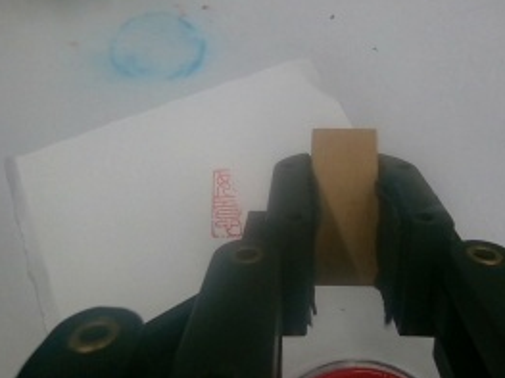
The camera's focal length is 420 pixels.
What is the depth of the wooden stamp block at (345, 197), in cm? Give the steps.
Physical size: about 3.6 cm
Endpoints: (344, 128), (348, 284)
Apparent size = sqrt((348 - 344)^2 + (284 - 128)^2) = 156 px
Distance = focal length * physical size / apparent size = 420 * 3.6 / 156 = 9.7 cm
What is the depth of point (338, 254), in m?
0.096
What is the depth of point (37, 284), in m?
0.165
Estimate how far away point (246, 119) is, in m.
0.203
